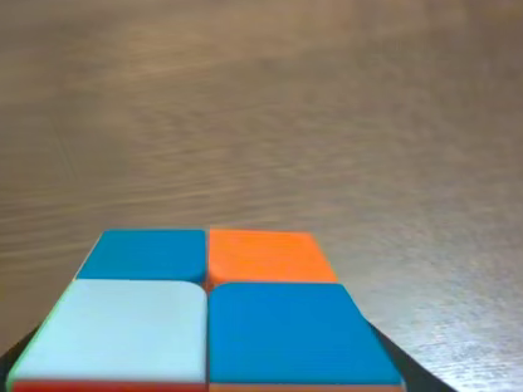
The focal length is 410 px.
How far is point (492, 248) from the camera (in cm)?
23.2
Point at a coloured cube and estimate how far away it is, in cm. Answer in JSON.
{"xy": [292, 341], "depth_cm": 6.4}
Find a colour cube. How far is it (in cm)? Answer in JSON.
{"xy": [125, 341], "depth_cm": 6.3}
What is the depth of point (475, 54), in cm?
23.4
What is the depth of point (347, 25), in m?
0.239
